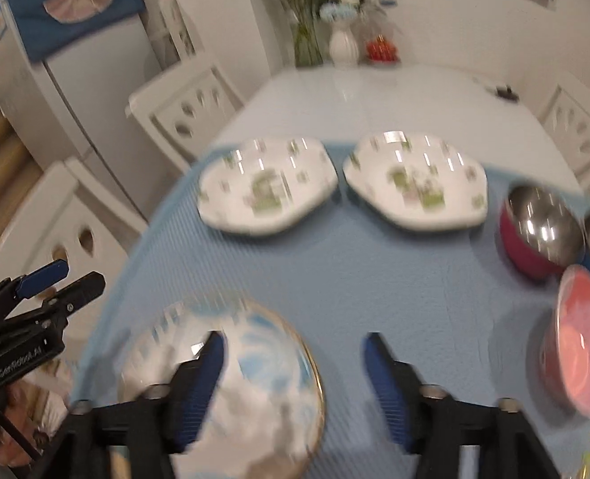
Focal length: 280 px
### Is the spot at pixel (331, 89) nearer than 30 cm to the camera or not?
no

### Farther one, the spot at pixel (224, 387) or the spot at pixel (381, 313)?
the spot at pixel (381, 313)

### Depth-wise, which is further back, the spot at pixel (353, 431) or the spot at pixel (196, 395)?
the spot at pixel (353, 431)

### distance from camera to the spot at pixel (104, 122)?
76.2 cm

### How far apart, point to point, are the spot at pixel (331, 89) and the spot at pixel (353, 431)?
69.9 cm

